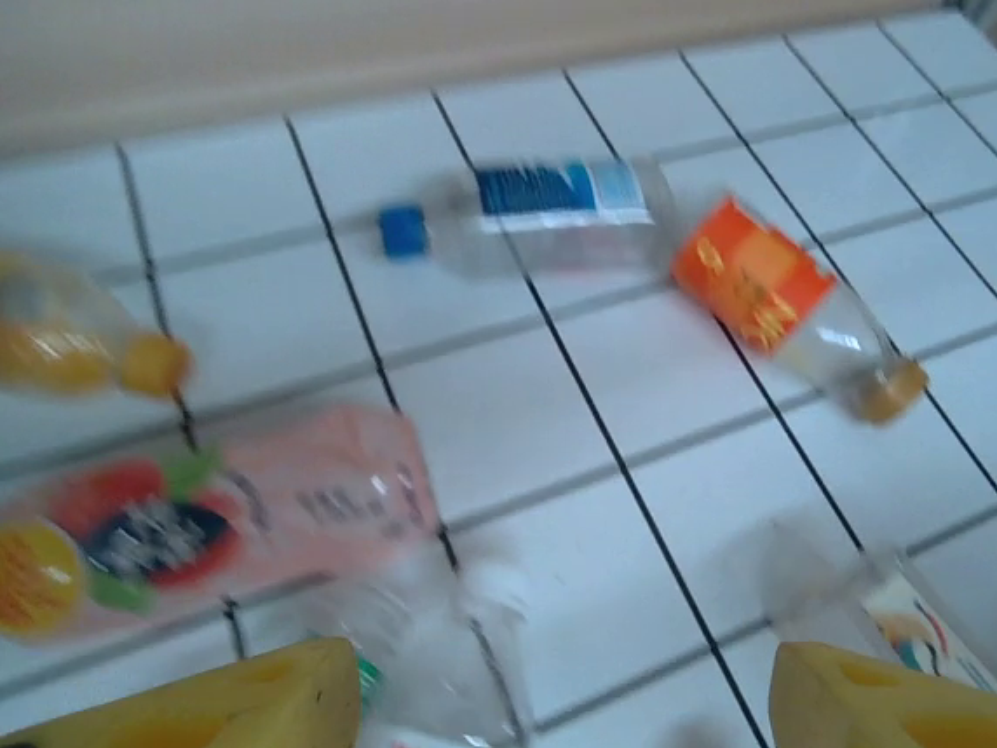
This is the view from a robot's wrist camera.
Query: What's the fingertip-to-target distance if the target is the blue-label bottle at x=541, y=201, in cm?
Result: About 31.5 centimetres
Query: Tell me the along-axis distance from the gripper's tips to the orange-label bottle at x=767, y=290. Report lengths in cm.
Result: About 29.0 centimetres
Query: gripper axis vs the orange-label bottle at x=767, y=290: inside 5 centimetres? Return a boolean.
Result: False
